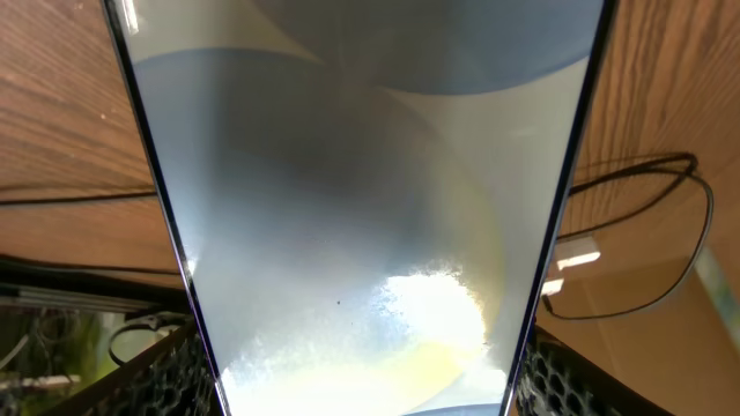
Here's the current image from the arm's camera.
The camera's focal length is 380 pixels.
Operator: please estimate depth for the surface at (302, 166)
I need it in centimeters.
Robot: 6.9 cm
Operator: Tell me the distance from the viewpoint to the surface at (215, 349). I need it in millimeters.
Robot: 88 mm
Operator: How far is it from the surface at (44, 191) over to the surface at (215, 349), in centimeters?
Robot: 20.5 cm
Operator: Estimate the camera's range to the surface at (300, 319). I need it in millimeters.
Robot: 84 mm
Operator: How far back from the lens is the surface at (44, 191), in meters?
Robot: 0.217 m
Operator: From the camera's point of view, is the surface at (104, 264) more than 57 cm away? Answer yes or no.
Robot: no
